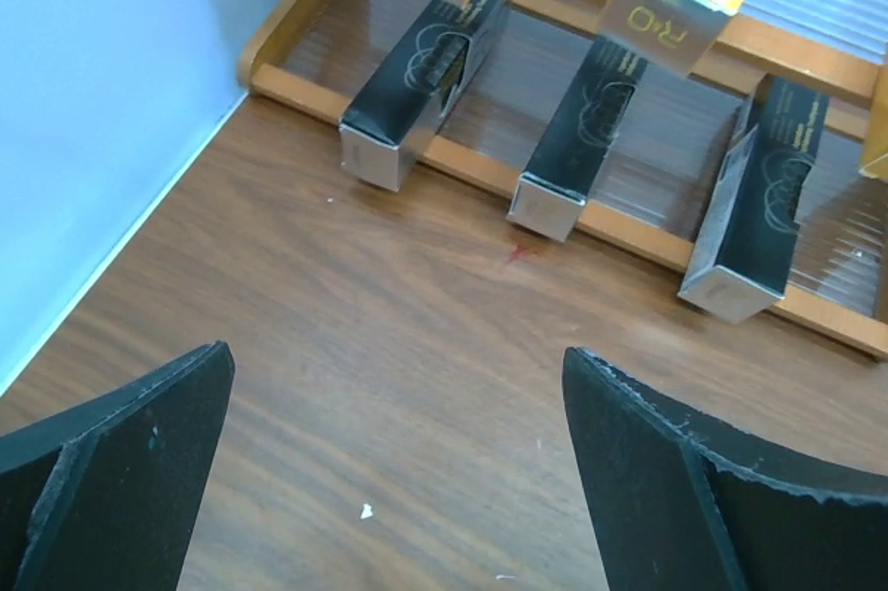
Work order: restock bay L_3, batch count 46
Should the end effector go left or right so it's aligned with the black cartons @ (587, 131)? right
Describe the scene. A dark two-fingered gripper is open over a brown wood-grain surface. Beyond it, several narrow boxes rest on a wooden rack with clear ribbed panels. A pale blue surface runs along the left side.
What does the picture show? An open gripper faces narrow boxes on a wooden rack that stands on a wood-grain surface.
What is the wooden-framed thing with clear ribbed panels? A rack or shelf
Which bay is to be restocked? L_3
